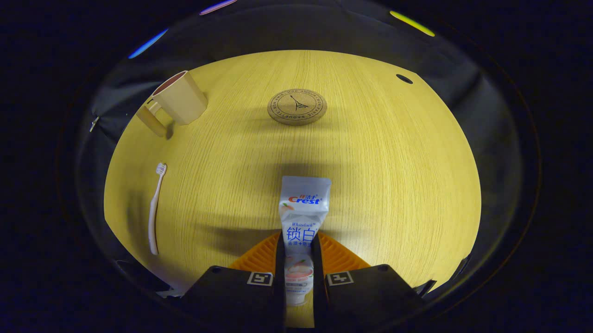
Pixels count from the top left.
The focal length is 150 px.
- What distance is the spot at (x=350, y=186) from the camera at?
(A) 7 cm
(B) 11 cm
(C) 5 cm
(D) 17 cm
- (D)
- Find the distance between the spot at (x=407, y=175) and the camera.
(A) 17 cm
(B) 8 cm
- (A)
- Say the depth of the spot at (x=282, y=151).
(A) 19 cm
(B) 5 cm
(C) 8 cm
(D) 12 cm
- (A)
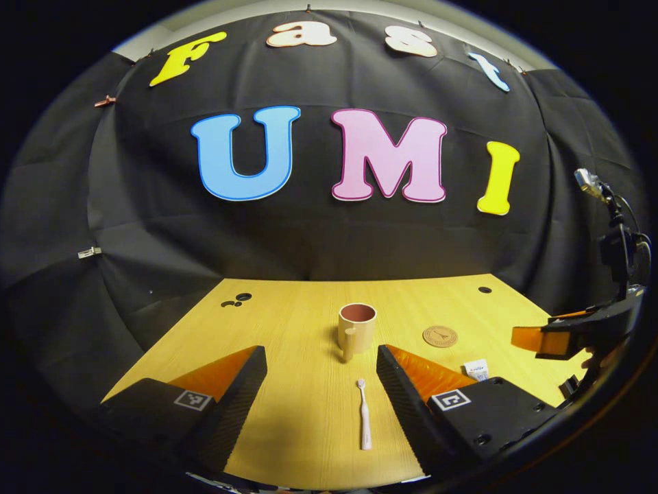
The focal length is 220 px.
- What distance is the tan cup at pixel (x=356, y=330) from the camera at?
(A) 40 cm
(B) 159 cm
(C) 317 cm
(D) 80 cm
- (A)
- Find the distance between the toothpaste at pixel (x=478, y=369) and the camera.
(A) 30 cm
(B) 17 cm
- (A)
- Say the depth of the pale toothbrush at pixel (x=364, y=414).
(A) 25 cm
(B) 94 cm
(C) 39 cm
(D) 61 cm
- (A)
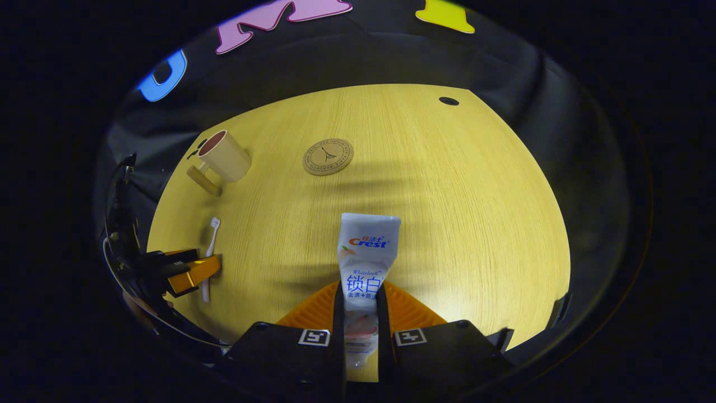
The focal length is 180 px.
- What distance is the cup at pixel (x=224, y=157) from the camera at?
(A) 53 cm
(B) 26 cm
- (B)
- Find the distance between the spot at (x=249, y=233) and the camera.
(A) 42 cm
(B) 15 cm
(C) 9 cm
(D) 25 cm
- (D)
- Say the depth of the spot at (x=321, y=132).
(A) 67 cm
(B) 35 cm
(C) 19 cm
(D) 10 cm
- (B)
